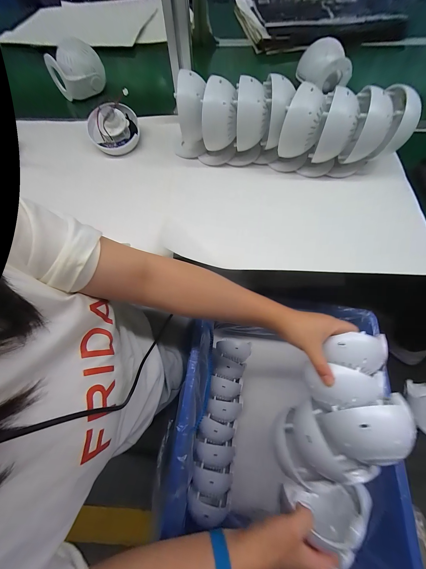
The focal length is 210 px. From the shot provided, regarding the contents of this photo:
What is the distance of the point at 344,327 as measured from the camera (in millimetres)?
312

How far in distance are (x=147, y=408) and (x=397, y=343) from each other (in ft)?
3.295

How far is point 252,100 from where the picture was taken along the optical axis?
0.368 m

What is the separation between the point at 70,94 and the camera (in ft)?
1.848

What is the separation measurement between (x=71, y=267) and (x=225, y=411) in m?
0.532

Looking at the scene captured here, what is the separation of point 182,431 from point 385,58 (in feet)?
4.222

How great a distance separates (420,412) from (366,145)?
504 mm

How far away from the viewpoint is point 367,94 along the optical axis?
350 mm

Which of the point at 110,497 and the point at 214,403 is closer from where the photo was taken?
the point at 214,403

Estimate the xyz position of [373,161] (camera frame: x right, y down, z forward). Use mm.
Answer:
(313, -239, 409)

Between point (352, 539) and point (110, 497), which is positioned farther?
point (110, 497)

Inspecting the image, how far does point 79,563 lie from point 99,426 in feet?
0.511

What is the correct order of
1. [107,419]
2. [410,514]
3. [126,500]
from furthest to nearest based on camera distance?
1. [126,500]
2. [410,514]
3. [107,419]

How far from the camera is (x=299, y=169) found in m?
0.438

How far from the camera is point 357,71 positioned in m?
0.778

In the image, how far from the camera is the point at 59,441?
18.3cm

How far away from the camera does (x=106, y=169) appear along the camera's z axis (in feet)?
1.566

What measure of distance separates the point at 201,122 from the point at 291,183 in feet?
0.706

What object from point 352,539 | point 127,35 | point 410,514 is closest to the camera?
point 352,539

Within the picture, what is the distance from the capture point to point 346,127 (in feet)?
1.154

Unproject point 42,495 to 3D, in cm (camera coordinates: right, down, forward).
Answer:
(-13.6, 16.9, 16.6)

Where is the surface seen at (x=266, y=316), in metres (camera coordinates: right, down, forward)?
(0.082, 0.050, 0.319)

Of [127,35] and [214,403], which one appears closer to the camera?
[214,403]
